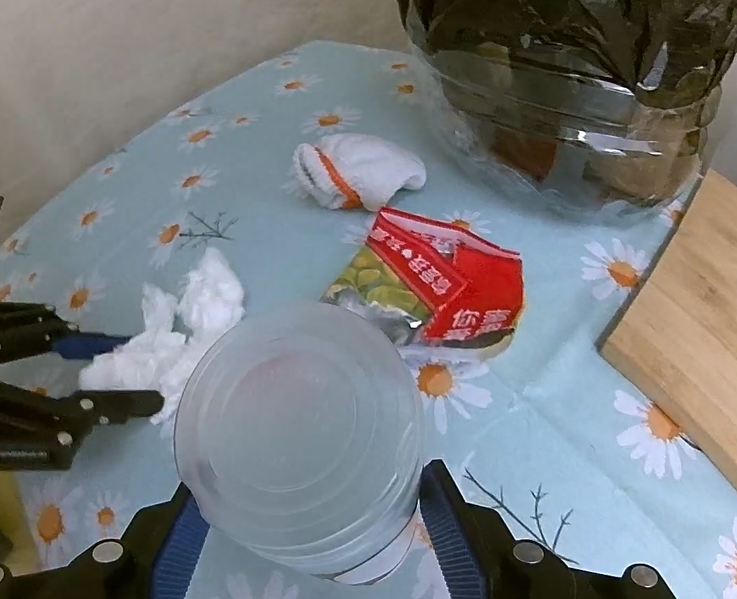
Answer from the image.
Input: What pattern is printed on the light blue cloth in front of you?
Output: white daisies with orange centers
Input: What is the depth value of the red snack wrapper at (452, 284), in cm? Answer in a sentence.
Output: By my estimate, the red snack wrapper at (452, 284) is 23.5 cm from the camera.
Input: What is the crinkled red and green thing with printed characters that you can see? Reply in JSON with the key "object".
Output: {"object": "snack wrapper"}
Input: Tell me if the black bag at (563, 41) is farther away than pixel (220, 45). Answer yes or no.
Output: No
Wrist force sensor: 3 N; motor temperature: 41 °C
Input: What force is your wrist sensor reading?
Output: 3 N
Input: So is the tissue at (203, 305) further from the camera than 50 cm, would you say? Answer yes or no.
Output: No
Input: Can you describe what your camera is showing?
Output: A gripper is around a translucent round-lidded container above a daisy-print cloth, with crumpled tissue, a rolled white cloth, a red snack wrapper, a wooden board and a clear container with a black bag nearby.
